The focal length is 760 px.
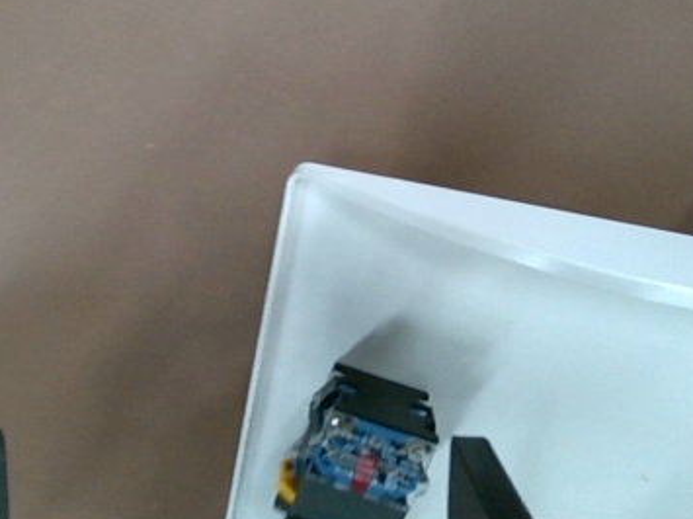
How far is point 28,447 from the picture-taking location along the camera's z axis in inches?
13.82

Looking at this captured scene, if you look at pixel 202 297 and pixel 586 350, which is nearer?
pixel 586 350

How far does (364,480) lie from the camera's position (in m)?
0.233

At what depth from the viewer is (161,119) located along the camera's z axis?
29.3cm

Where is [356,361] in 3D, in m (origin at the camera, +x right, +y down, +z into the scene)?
(0.003, 0.033, 0.251)

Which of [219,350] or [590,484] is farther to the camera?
[219,350]

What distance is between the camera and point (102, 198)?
0.305 metres

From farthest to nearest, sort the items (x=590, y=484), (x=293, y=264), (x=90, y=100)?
(x=90, y=100) > (x=590, y=484) > (x=293, y=264)

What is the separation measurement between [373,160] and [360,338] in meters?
0.085

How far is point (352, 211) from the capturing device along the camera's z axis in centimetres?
22.7

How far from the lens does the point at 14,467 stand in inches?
13.98

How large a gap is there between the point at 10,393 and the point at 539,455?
0.230 m

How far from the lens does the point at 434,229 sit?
0.197m

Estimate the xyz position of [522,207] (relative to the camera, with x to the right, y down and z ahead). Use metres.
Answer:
(0.049, -0.015, 0.219)

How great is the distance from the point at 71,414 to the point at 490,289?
0.690 ft

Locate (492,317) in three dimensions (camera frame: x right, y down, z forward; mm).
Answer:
(45, 17, 241)

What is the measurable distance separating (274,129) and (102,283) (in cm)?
10.1

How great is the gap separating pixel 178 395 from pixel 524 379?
0.161 meters

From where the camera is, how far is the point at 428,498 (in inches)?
10.67

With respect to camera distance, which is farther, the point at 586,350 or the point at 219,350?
the point at 219,350

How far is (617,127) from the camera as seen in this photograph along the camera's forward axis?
0.298 meters

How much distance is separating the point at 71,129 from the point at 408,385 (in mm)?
165

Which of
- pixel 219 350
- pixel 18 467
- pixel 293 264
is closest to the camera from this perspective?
pixel 293 264
